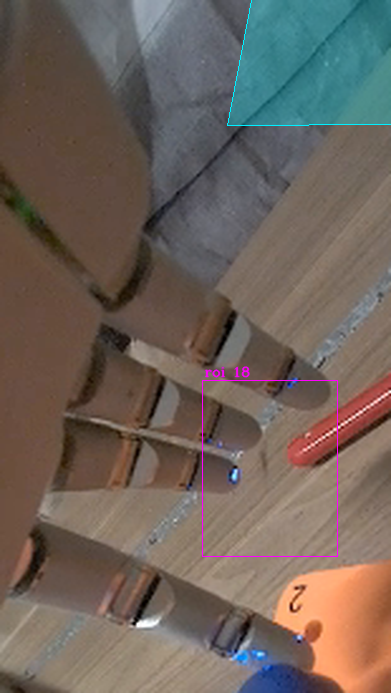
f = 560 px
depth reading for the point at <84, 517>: 543 millimetres.
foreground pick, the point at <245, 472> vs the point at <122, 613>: The point at <122, 613>.
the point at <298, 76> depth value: 511 millimetres.
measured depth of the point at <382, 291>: 297 millimetres.
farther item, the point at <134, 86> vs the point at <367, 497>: The point at <134, 86>.
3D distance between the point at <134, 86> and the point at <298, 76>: 119 millimetres.
